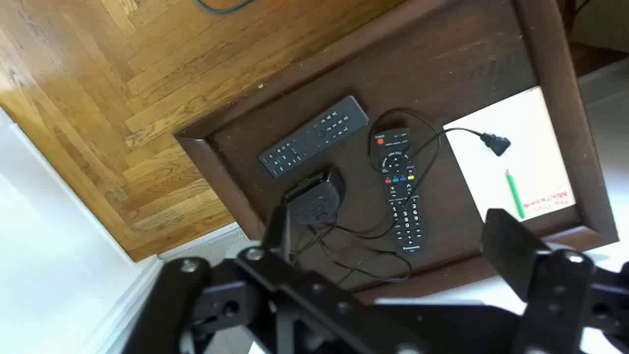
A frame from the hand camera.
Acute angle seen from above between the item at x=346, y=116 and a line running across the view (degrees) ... 37
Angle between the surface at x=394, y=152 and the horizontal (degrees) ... 2
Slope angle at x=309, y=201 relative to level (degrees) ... 1
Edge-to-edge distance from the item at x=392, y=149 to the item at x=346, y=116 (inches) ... 0.9
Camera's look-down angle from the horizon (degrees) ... 62
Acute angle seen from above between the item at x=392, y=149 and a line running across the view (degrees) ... 75
